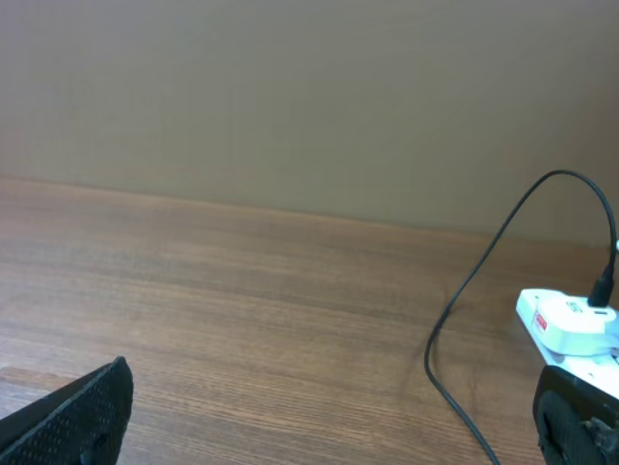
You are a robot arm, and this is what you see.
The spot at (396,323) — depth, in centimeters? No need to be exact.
about 41 centimeters
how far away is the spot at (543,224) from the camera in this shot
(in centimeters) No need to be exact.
about 58 centimeters
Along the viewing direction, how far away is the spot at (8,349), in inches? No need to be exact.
about 14 inches
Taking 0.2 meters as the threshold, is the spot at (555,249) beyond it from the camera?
yes
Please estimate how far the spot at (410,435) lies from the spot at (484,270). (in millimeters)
about 269 millimeters
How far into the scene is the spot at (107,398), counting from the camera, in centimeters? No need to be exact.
about 9 centimeters
